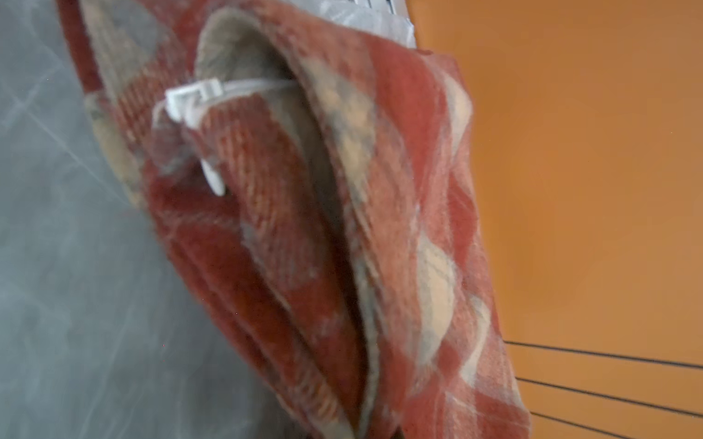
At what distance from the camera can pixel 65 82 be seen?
0.336ft

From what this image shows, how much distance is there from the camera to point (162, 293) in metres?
0.11

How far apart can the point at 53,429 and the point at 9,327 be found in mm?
30

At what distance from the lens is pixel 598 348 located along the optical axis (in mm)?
250

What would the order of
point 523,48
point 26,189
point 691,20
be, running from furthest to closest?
point 523,48 > point 691,20 > point 26,189

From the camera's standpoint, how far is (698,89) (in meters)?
0.18

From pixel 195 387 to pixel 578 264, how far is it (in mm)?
276

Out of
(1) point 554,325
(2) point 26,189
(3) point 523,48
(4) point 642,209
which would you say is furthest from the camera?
(1) point 554,325

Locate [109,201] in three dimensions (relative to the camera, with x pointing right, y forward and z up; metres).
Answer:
(-0.081, 0.106, 0.005)

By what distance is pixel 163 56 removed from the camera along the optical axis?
79mm

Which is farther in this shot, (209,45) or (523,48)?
(523,48)

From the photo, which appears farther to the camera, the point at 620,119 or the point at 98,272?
the point at 620,119

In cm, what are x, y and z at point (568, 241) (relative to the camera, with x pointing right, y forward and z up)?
(17.5, 24.7, -1.7)

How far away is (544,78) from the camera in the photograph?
23.3 cm

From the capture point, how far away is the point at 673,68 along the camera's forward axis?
7.43 inches

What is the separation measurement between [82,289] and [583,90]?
29.4cm

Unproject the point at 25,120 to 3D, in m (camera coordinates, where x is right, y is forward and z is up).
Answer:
(-0.097, 0.095, 0.027)

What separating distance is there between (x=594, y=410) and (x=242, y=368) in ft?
1.02

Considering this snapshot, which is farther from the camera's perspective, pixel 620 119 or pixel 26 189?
pixel 620 119

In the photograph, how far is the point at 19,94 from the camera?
9.5cm

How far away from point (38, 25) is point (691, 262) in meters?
0.35

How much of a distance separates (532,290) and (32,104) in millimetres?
328

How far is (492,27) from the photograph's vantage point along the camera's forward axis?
0.25 meters
